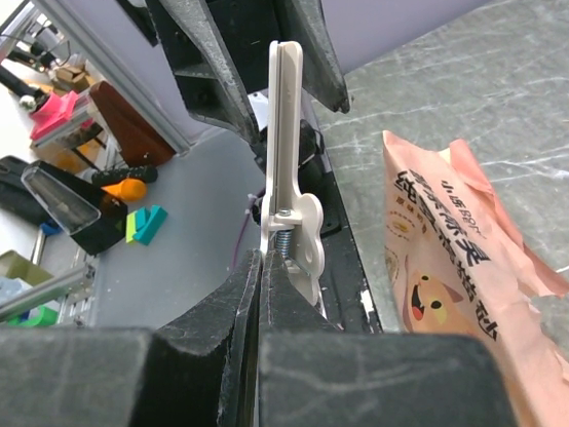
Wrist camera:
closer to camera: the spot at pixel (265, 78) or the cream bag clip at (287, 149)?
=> the cream bag clip at (287, 149)
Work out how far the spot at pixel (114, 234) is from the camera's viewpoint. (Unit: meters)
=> 0.799 meters
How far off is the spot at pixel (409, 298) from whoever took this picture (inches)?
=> 15.4 inches
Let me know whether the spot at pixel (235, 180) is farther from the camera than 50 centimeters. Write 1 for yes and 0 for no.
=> 1
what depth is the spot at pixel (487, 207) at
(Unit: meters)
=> 0.364 meters
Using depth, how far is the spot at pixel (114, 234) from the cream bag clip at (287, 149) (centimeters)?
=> 73.2 centimeters
